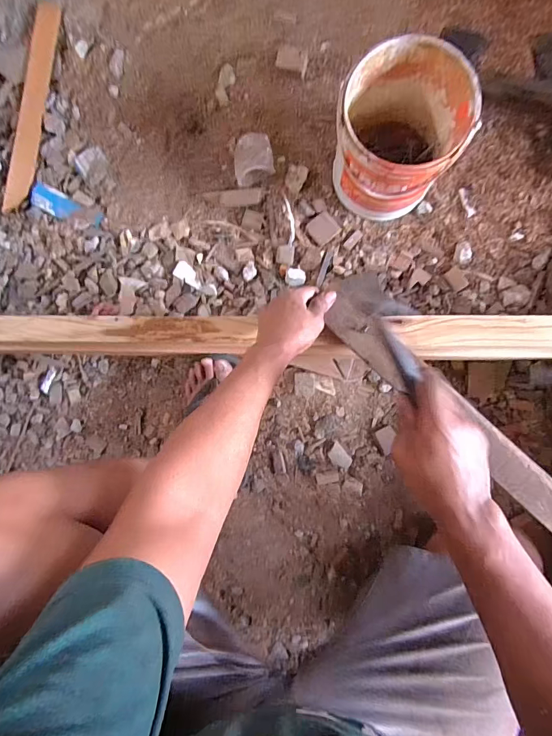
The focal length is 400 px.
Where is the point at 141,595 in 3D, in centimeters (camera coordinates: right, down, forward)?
(-8.4, 14.1, 24.1)

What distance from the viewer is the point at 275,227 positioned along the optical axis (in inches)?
29.03

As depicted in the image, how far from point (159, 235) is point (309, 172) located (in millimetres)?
307

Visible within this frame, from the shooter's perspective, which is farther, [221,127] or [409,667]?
[221,127]

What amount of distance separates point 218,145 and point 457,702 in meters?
0.923

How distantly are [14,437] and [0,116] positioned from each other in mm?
680

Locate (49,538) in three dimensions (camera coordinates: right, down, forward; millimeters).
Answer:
(-182, 137, 311)

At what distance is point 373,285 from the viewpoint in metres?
0.724

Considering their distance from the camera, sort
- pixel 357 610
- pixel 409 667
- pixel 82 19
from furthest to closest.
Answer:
1. pixel 82 19
2. pixel 357 610
3. pixel 409 667

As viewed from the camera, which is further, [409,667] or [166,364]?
[166,364]

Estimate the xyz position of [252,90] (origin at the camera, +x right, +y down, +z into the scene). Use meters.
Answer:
(-0.044, -0.518, 0.748)

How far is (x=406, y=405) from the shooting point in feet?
1.365

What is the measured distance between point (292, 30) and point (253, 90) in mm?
113

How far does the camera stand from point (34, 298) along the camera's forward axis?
80.3cm

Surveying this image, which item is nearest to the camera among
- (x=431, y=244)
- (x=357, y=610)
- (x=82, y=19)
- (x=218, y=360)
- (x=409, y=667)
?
(x=409, y=667)

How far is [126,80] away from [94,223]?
282 mm

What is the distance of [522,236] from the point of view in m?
0.697

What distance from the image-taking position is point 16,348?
670 millimetres

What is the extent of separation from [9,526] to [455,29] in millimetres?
984

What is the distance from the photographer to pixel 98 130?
0.793 m

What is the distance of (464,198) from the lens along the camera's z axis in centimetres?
70.9

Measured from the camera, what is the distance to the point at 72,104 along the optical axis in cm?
80.3

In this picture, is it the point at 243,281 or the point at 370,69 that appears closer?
the point at 370,69
